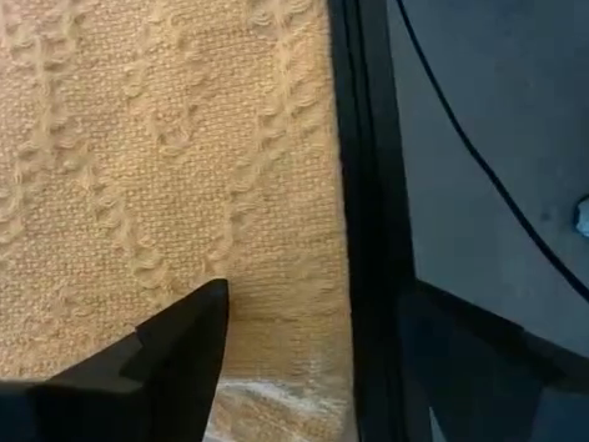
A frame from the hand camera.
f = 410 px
estimated depth of pixel column 9, row 41 (centimeters): 11.1
camera-to-pixel column 248, row 231 distance (centimeters): 10.8
3D dist pixel column 277, row 332 to pixel column 350, row 322 (centimeters): 1.9
